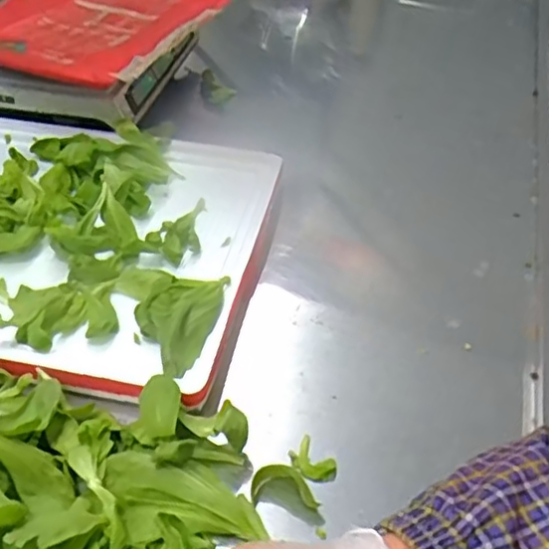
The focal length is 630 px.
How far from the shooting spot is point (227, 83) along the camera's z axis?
1875mm

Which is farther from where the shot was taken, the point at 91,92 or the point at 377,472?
the point at 91,92

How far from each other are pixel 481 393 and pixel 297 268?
1766 mm

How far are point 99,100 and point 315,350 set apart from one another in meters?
0.454

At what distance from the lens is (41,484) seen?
18.64 inches

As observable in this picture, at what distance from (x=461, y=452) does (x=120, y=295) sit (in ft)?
1.182

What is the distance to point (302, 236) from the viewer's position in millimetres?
2310

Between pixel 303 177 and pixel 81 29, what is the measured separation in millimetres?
1252

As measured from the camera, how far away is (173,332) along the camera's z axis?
573mm

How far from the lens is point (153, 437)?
0.520m

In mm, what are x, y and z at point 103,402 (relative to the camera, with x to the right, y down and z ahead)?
(-155, 116, 577)

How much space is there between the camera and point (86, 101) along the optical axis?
2.746ft

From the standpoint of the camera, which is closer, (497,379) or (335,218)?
(497,379)

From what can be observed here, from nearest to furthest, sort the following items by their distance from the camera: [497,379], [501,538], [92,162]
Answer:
[501,538], [497,379], [92,162]

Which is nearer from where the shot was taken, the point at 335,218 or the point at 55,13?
the point at 55,13

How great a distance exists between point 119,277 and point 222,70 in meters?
1.335

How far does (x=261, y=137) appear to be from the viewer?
1968mm

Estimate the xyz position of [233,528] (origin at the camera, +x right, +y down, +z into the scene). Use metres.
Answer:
(-0.031, 0.193, 0.487)

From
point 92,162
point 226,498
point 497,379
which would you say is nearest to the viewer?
point 226,498

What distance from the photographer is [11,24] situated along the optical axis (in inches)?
37.18

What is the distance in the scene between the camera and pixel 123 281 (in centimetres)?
64.9

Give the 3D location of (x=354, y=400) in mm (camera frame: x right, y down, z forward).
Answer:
(74, 117, 595)

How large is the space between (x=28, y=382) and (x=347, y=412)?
0.948 feet
